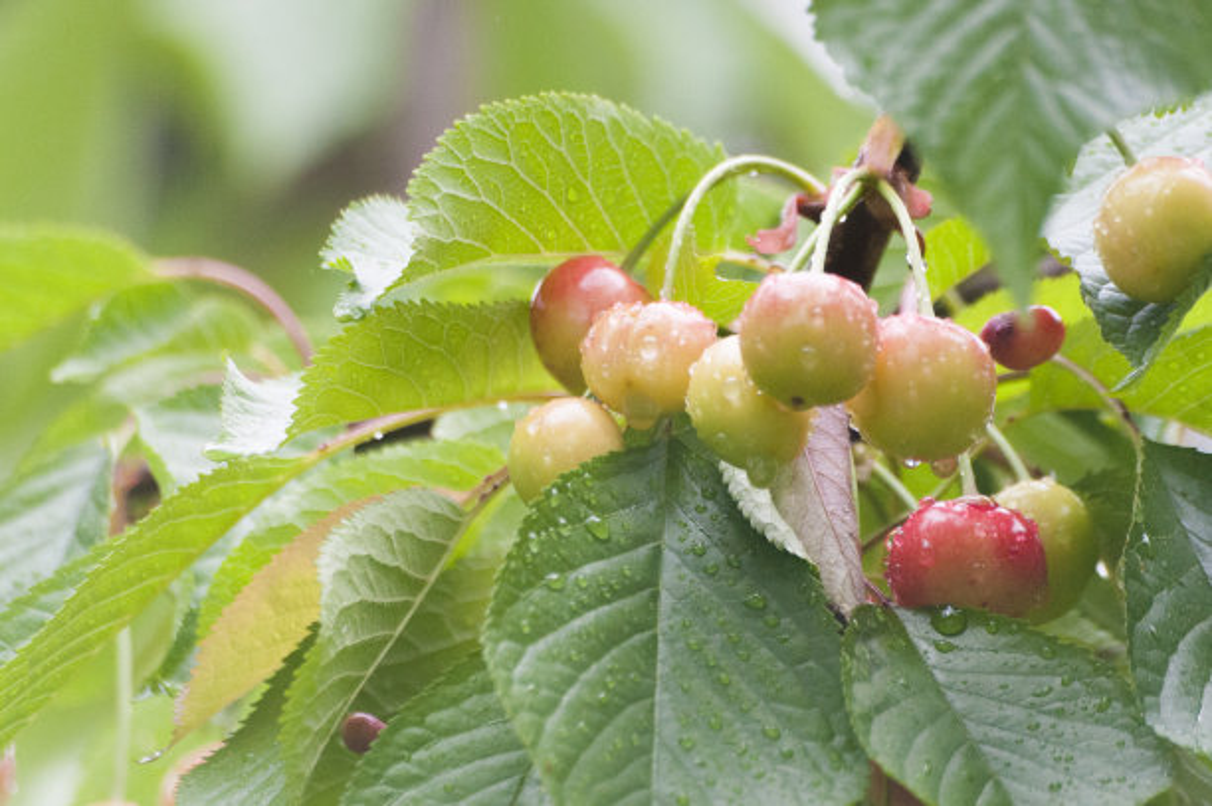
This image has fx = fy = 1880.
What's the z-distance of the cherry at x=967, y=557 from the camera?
24.8 cm
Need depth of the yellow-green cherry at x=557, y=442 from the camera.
25.0 cm
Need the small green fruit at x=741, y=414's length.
1.7 cm
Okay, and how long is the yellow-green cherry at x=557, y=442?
1.5 cm
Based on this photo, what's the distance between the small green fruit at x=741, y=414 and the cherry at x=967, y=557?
4.0 cm
